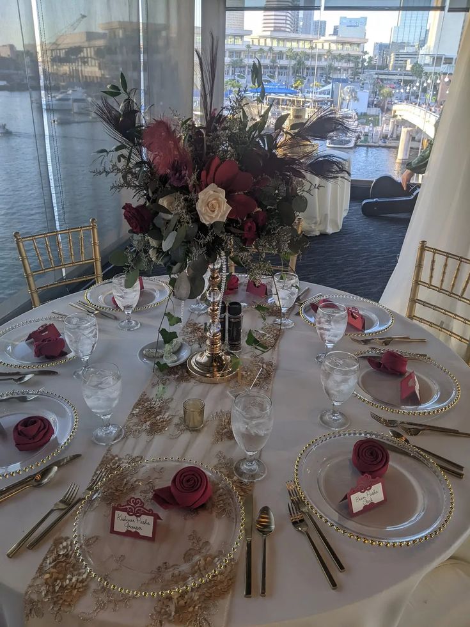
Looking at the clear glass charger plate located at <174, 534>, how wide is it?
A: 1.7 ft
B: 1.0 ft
B
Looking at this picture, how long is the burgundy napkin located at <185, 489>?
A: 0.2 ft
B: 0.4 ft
B
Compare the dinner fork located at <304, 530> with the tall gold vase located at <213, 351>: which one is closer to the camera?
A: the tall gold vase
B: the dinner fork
B
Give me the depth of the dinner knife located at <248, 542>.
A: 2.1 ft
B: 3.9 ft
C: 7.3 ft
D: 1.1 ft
B
